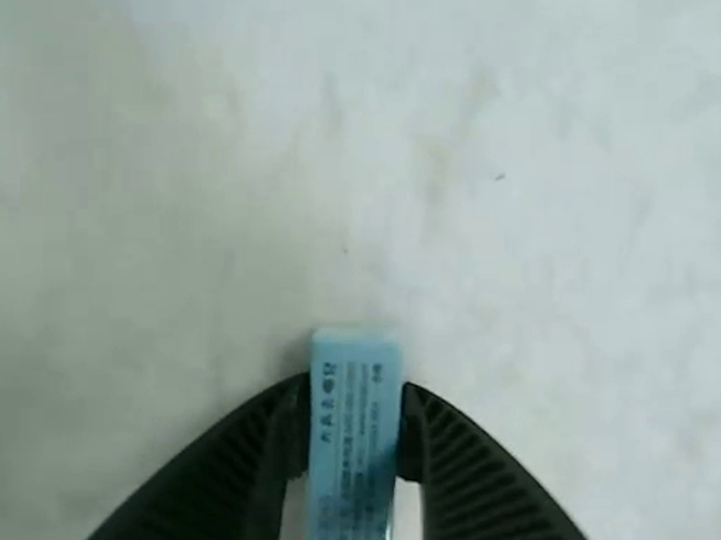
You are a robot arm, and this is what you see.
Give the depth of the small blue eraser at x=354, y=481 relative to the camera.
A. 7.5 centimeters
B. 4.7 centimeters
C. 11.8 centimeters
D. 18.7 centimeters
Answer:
C. 11.8 centimeters
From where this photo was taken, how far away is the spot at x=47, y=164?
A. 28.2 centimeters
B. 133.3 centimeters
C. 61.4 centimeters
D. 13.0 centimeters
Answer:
D. 13.0 centimeters
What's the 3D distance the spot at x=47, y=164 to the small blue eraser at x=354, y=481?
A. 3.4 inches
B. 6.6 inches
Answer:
A. 3.4 inches
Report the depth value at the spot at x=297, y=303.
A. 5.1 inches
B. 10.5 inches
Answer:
A. 5.1 inches
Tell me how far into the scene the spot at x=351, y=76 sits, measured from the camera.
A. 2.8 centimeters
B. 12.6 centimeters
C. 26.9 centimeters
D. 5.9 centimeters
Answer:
B. 12.6 centimeters
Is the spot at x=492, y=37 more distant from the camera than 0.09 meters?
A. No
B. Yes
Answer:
B. Yes
